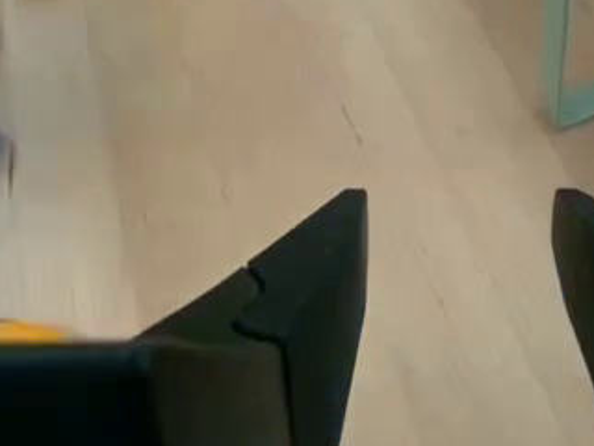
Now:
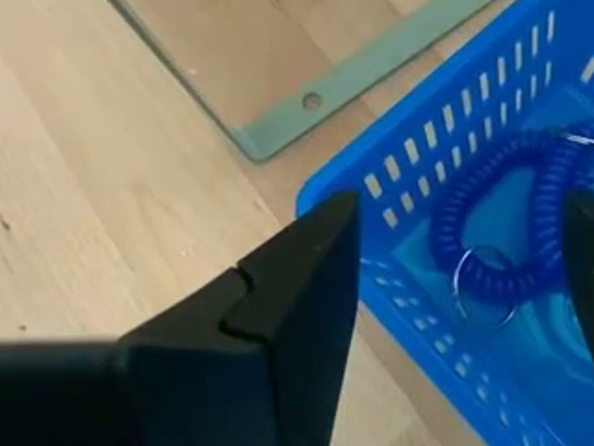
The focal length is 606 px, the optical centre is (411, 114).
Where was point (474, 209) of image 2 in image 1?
out of view
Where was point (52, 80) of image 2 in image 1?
[401, 39]
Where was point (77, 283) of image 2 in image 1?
[408, 192]
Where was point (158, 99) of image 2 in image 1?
[481, 67]
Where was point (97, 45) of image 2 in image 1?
[436, 18]
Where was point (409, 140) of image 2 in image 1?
out of view
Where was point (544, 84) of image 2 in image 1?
out of view
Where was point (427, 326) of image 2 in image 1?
out of view
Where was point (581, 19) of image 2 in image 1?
out of view
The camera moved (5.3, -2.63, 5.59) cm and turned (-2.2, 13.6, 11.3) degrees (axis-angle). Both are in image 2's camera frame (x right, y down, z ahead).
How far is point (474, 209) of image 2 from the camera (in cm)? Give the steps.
Same point in image 1: out of view, so can't triangulate
Estimated depth ≈ 19.7 cm
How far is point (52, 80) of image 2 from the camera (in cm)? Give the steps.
Same point in image 1: (401, 39)
Lens distortion: small
Without the rotation = (401, 39) rotated by (2.2, -13.6, -11.3) degrees = (236, 30)
Disparity in x = 236 − 52 = 184 px
Pixels from centre = 236 − 411 = -175 px
Depth = (focal length × move right − pixels from centre × move ahead) ÷ disparity = (606 × 5.3 − (-175) × 5.59) ÷ 184 = (3211.8 − (-978.25)) ÷ 184 = 4190.05 ÷ 184 = 22.8 cm
